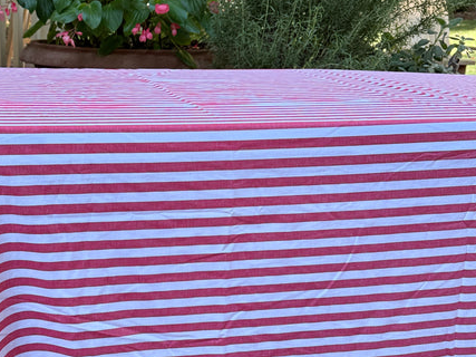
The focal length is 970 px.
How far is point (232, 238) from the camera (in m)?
1.41
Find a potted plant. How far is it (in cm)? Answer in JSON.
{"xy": [102, 10], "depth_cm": 252.3}
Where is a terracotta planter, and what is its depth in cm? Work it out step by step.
Pixel: (105, 61)
Endpoints: (20, 55), (210, 61)
Size in the image = sqrt((210 - 20)**2 + (61 - 55)**2) = 190 px
Actual size ~ 50.5 cm
Distance = focal length * actual size / size in the image = 970 * 50.5 / 190 = 257.8 cm
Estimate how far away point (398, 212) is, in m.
1.45
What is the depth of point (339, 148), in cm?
140.9
